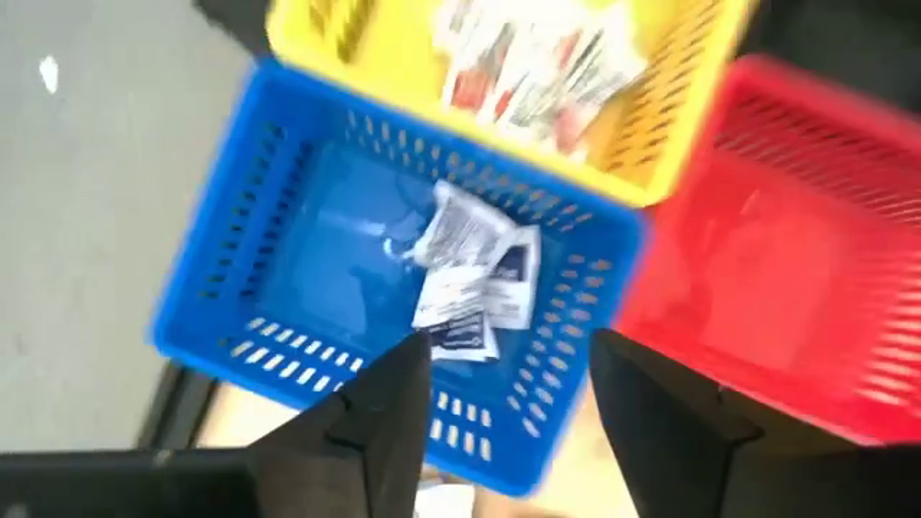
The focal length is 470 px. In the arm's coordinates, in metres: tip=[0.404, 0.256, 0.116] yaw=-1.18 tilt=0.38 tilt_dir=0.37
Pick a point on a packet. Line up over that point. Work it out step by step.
Packet: pixel (513, 278)
Where the gripper would land: (486, 313)
Gap right in the picture ≈ 0.013 m
Gap up in the picture ≈ 0.015 m
Picture right, in the arm's axes = (cos(yaw), sin(yaw)) = (cos(-1.18), sin(-1.18)) = (0.381, -0.925)
Picture up, in the arm's axes = (-sin(yaw), cos(yaw)) = (0.925, 0.381)
Move = gap right × picture right + gap up × picture up = 0.013 × (0.381, -0.925) + 0.015 × (0.925, 0.381) = (0.019, -0.006) m
Target = tip + move = (0.404, 0.256) + (0.019, -0.006) = (0.423, 0.250) m
Distance to move = √(0.019² + (-0.006)²) = 0.01992 m
Lined up before moving (within 0.02 m)? 0.01992 < 0.02, so yes
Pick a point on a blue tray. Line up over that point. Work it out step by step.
Blue tray: pixel (292, 289)
Where the gripper would land: (486, 313)
Gap right in the picture ≈ -0.088 m
Gap up in the picture ≈ 0.010 m
Picture right, in the arm's axes = (cos(yaw), sin(yaw)) = (cos(-1.18), sin(-1.18)) = (0.381, -0.925)
Picture up, in the arm's axes = (-sin(yaw), cos(yaw)) = (0.925, 0.381)
Move = gap right × picture right + gap up × picture up = -0.088 × (0.381, -0.925) + 0.010 × (0.925, 0.381) = (-0.024, 0.085) m
Target = tip + move = (0.404, 0.256) + (-0.024, 0.085) = (0.380, 0.341) m
Distance to move = √((-0.024)² + 0.085²) = 0.088 m
Lined up before moving (within 0.02 m)? 0.088 ≥ 0.02, so no
